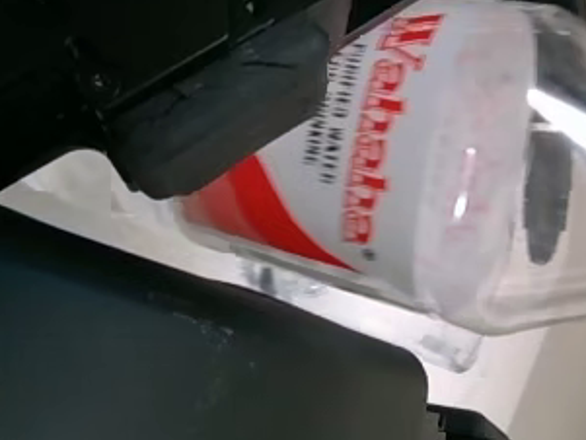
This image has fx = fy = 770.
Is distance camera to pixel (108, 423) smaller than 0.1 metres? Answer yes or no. yes
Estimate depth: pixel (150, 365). 0.066 metres
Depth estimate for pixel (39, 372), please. 0.060 metres
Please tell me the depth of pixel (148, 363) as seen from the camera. 0.066 metres
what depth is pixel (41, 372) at 0.060 metres
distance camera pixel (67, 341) 0.061 metres
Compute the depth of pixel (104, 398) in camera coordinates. 0.064 metres
